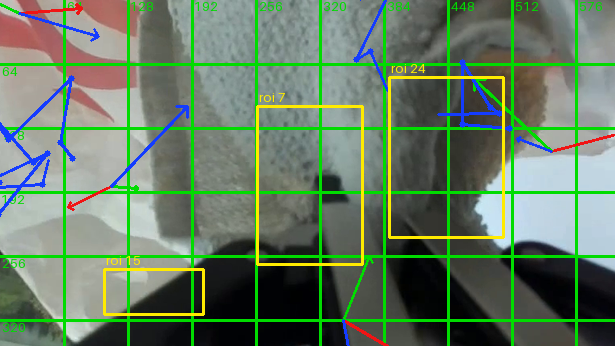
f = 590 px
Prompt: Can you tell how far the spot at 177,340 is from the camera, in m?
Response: 0.093 metres

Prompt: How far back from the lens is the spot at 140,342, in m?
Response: 0.091 metres

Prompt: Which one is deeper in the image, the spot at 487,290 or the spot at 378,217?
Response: The spot at 378,217

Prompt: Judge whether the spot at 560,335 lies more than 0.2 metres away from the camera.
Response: No

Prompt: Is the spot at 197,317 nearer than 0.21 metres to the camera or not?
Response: Yes

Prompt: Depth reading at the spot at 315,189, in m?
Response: 0.156 metres

